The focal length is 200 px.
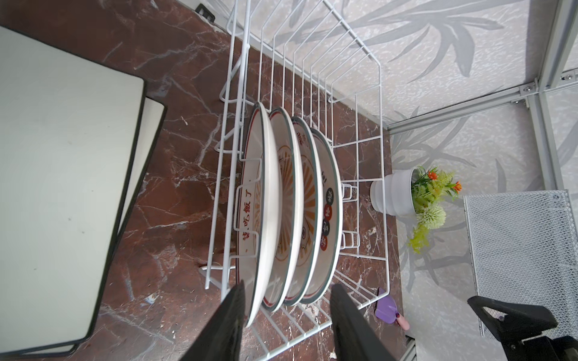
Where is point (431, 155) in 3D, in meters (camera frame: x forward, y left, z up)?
(0.728, -0.515, 0.082)

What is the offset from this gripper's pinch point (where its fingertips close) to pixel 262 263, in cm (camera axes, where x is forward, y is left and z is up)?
(3.0, 1.5, 0.3)

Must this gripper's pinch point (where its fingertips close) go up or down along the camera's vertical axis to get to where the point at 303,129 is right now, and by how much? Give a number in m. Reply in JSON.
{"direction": "up", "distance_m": 0.090}

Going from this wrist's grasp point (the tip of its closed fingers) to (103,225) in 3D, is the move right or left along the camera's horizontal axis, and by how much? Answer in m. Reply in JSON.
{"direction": "left", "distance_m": 0.158}

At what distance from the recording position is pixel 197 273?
0.855 feet

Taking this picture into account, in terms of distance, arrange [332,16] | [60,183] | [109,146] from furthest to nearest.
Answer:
[332,16]
[109,146]
[60,183]

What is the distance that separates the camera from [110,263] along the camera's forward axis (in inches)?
6.83

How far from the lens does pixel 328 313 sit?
0.425 metres

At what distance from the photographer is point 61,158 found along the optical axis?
0.163m

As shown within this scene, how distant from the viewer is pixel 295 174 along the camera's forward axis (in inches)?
5.36

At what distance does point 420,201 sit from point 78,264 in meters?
0.614

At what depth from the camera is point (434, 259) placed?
699 millimetres

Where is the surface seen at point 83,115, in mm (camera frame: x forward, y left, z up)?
(173, 175, 51)

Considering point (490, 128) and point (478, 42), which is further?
point (490, 128)

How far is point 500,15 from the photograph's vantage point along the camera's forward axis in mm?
369

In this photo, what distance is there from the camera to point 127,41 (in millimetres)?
237

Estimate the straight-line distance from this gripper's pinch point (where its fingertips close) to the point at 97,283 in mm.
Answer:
172

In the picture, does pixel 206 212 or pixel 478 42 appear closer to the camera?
pixel 206 212

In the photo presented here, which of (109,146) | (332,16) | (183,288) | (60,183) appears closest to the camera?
(60,183)

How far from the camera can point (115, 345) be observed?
20.1 centimetres

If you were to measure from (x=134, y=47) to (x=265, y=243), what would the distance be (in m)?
0.275

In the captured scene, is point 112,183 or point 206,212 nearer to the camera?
point 112,183

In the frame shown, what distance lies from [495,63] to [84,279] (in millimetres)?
815

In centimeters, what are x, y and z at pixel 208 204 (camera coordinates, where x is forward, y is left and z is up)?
(28.0, 11.0, -3.2)

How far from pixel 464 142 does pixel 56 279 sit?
36.65 inches

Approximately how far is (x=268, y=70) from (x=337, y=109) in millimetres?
224

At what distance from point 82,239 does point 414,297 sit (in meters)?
0.915
